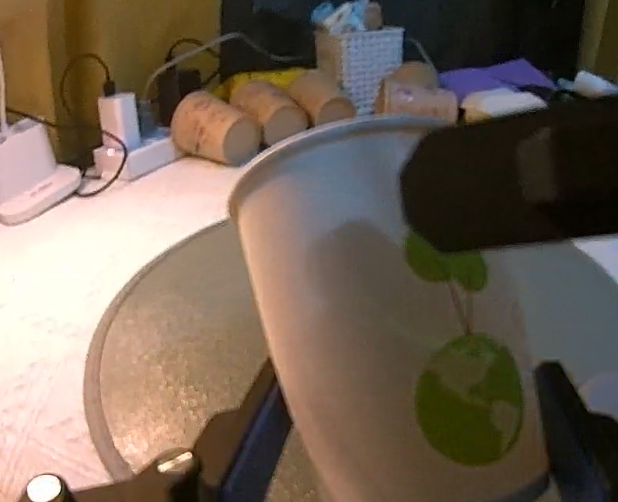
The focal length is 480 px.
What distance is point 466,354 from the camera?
3.19 inches

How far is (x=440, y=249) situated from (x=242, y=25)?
0.659 meters

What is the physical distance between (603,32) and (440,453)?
1.239 m

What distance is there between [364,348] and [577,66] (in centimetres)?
122.8

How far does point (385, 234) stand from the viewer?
87 mm

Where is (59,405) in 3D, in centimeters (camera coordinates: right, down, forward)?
(-13.1, 7.6, 21.0)

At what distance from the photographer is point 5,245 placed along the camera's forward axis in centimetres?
36.8

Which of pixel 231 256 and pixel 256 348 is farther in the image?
pixel 231 256

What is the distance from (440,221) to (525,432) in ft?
0.155

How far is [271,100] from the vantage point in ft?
1.673

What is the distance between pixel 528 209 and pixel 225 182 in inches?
16.21

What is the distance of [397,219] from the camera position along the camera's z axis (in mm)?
87

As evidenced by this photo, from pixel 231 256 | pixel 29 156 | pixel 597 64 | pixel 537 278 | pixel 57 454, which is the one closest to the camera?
pixel 57 454

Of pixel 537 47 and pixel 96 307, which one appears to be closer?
pixel 96 307

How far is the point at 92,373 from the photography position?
0.745 ft

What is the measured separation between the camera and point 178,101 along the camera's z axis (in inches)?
20.56

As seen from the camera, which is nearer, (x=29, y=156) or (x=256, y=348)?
(x=256, y=348)

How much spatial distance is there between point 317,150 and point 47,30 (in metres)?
0.486

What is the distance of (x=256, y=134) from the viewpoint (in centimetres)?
49.2

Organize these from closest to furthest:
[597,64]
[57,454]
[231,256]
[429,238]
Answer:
[429,238]
[57,454]
[231,256]
[597,64]

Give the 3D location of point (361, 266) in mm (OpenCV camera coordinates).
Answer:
(10, 3, 87)

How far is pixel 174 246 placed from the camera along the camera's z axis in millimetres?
341

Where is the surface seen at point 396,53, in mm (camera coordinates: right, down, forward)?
(110, -270, 601)
